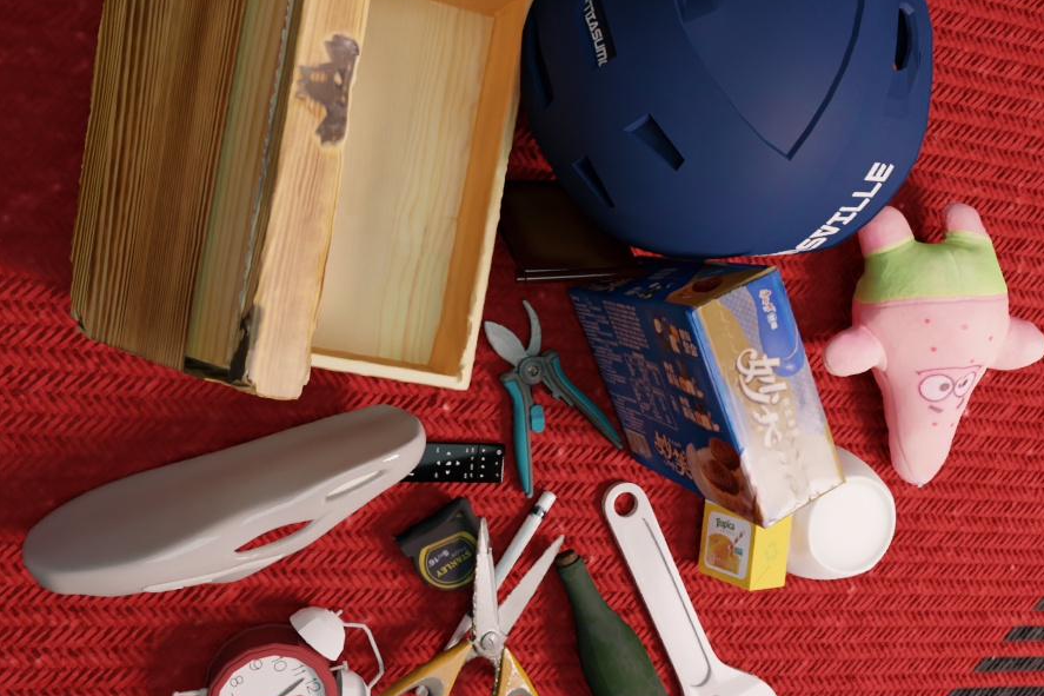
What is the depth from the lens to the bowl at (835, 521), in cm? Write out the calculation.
Edges: (869, 465), (797, 576)
Actual span parallel to the image plane ≈ 10.8 cm
Span in pixels = √((869 - 797)² + (576 - 465)²) = 132 px
Focal length ≈ 1080 px
Depth = focal length × actual span / span in pixels = 1080 × 10.8 / 132 = 88.4 cm
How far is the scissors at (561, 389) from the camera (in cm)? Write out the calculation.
Edges: (525, 301), (530, 496)
Actual span parallel to the image plane ≈ 14.8 cm
Span in pixels = √((530 - 525)² + (496 - 301)²) = 195 px
Depth = focal length × actual span / span in pixels = 1080 × 14.8 / 195 = 82.0 cm
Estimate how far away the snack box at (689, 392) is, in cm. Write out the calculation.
Edges: (663, 259), (761, 526)
Actual span parallel to the image plane ≈ 19.9 cm
Span in pixels = √((761 - 663)² + (526 - 259)²) = 284 px
Depth = focal length × actual span / span in pixels = 1080 × 19.9 / 284 = 75.7 cm
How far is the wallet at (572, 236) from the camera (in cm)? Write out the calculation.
Edges: (507, 246), (629, 247)
Actual span parallel to the image plane ≈ 8.7 cm
Span in pixels = √((629 - 507)² + (247 - 246)²) = 122 px
Depth = focal length × actual span / span in pixels = 1080 × 8.7 / 122 = 77.0 cm
